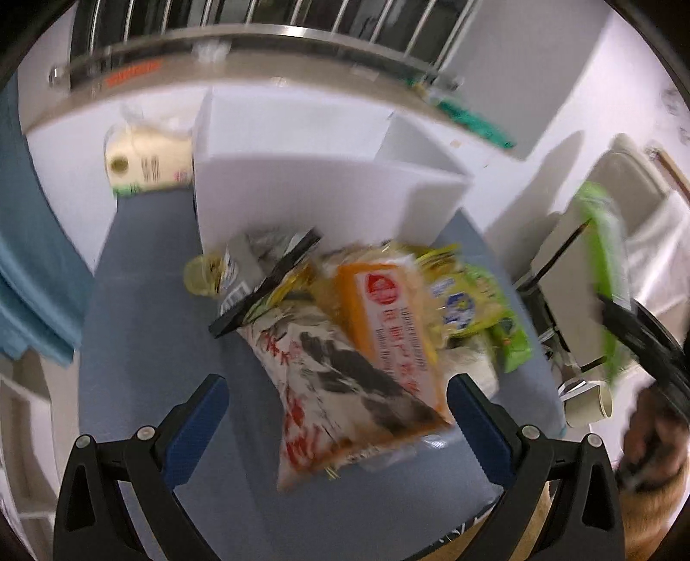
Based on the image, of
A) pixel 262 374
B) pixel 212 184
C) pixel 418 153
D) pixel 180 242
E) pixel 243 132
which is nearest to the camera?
pixel 212 184

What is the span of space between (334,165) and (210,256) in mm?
116

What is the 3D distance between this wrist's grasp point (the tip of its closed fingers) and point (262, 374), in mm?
84

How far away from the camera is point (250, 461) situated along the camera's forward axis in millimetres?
150

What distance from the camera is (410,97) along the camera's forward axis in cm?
46.8

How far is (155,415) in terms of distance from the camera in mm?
143

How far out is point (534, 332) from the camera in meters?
0.318

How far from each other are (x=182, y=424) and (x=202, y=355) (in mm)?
124

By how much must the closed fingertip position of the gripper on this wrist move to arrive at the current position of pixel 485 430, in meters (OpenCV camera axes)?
(0.049, 0.009, -0.059)

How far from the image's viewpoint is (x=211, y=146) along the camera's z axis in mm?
270

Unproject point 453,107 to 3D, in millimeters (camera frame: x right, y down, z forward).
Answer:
(279, -472, 485)

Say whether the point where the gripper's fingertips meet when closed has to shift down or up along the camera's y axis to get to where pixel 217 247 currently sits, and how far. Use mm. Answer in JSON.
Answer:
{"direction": "up", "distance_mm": 74}

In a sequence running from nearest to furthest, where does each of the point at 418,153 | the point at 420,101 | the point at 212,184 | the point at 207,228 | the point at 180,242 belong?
the point at 212,184, the point at 207,228, the point at 180,242, the point at 418,153, the point at 420,101

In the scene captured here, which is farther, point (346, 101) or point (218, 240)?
point (346, 101)

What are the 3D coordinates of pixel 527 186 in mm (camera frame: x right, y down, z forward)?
(544, -328, 578)

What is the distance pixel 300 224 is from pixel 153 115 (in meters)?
0.316

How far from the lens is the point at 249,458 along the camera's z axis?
0.151 m

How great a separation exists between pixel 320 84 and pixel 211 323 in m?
0.385

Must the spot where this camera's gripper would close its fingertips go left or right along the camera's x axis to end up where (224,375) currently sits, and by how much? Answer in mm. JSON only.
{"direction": "left", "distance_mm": 85}

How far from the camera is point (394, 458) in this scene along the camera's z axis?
17.9 centimetres

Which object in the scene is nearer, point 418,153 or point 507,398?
point 507,398

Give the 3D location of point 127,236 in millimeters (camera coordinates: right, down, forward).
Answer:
(-225, -67, 208)

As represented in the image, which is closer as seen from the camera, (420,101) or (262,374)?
(262,374)

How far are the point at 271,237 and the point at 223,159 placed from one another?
0.248ft

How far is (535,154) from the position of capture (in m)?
0.480

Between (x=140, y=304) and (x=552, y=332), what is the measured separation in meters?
1.385

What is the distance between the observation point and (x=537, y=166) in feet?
1.684
